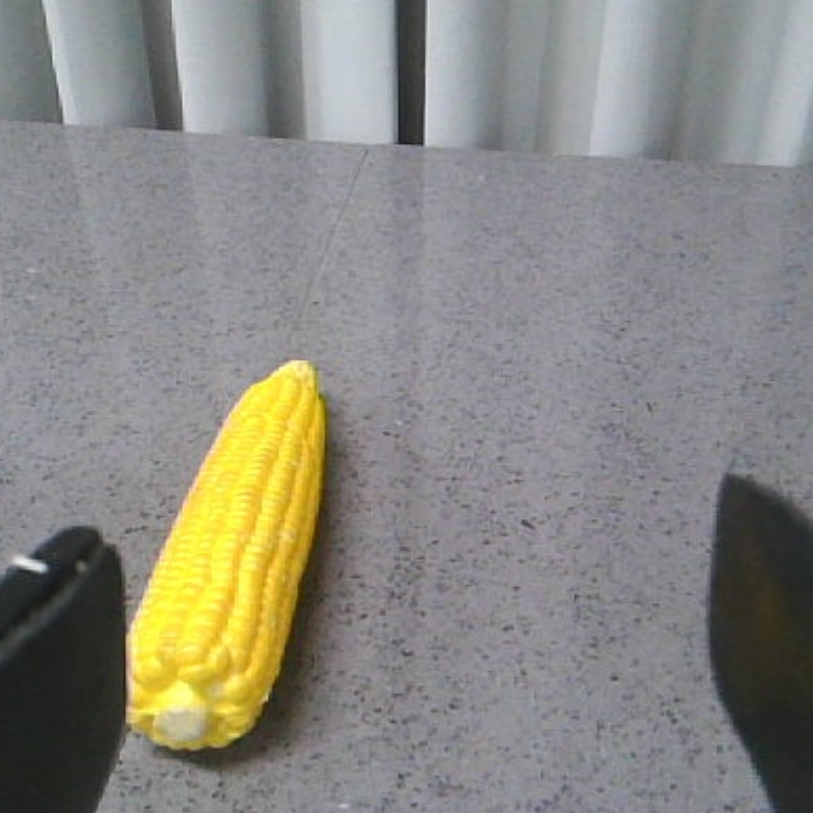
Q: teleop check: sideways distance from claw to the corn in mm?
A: 61 mm to the left
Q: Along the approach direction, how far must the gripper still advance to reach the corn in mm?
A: Around 151 mm
